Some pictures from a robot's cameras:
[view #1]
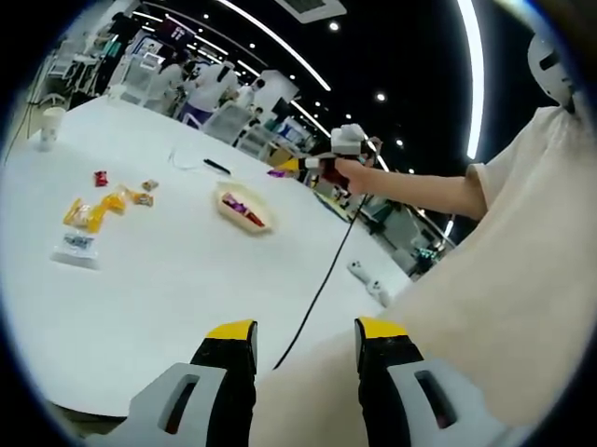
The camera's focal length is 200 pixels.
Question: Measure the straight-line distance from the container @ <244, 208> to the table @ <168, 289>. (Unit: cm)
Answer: Somewhere around 34 cm.

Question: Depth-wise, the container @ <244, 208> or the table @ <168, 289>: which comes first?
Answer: The table is the nearer one.

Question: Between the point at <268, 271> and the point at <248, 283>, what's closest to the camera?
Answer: That would be the point at <248, 283>.

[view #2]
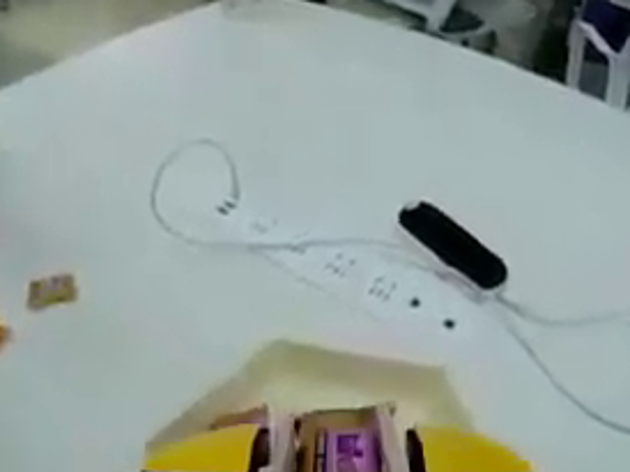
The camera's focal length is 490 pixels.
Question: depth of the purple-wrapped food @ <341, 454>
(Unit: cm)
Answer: Approximately 11 cm.

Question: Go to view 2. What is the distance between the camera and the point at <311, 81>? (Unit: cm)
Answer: It's roughly 68 cm from the lens.

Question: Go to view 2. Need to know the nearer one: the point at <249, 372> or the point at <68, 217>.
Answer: The point at <249, 372> is closer.

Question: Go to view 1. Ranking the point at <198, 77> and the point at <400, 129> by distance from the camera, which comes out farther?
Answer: The point at <400, 129> sits farther back.

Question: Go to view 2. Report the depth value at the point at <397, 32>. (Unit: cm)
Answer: Estimated at 86 cm.

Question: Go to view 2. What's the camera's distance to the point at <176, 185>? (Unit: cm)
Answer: Roughly 49 cm.

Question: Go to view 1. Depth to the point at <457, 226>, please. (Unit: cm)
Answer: I'd say 430 cm.

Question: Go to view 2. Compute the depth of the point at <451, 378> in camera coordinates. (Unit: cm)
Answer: Close to 31 cm.

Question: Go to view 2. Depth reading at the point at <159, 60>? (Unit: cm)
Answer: About 71 cm from the camera.

